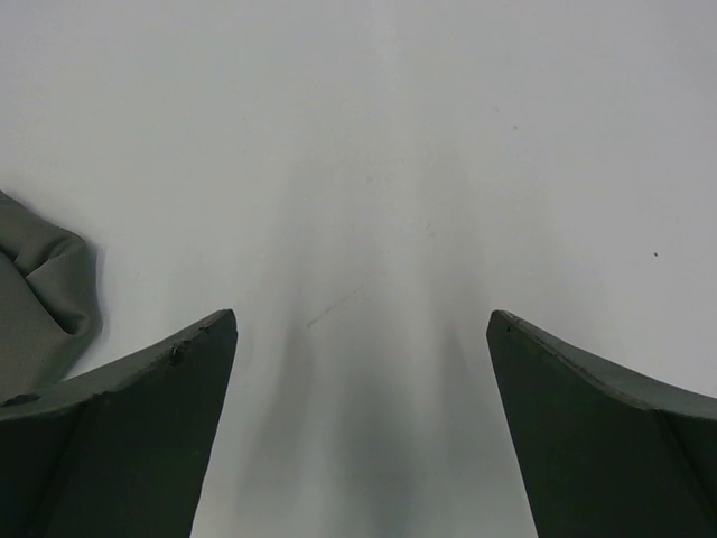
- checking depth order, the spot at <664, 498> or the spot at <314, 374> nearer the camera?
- The spot at <664, 498>
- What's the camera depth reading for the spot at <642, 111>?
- 24.8 cm
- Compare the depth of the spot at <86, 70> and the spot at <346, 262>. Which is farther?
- The spot at <86, 70>
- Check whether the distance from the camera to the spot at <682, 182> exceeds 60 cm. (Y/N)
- N
